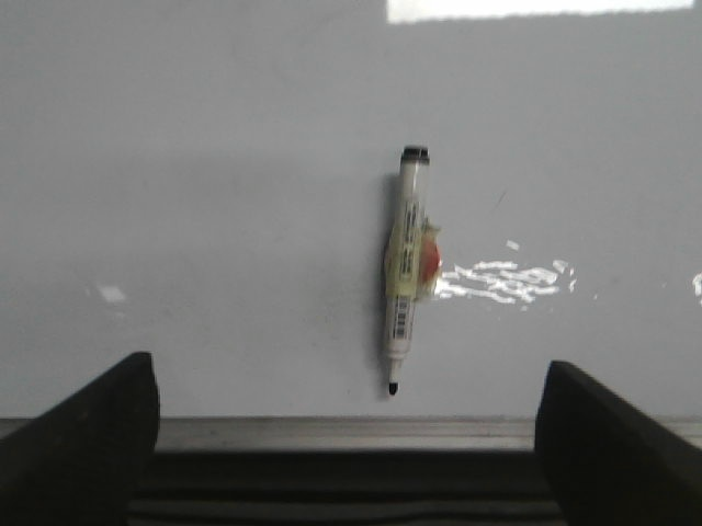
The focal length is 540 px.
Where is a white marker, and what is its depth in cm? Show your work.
Location: (403, 254)
Edges: (390, 392), (415, 147)
Span in pixels = sqrt((415 - 390)^2 + (392 - 147)^2) = 246 px
Physical span ≈ 13.4 cm
Distance from the camera = focal length * physical span / span in pixels = 540 * 13.4 / 246 = 29.4 cm
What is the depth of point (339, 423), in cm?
30.8
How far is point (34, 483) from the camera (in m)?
0.070
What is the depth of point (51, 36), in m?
0.311
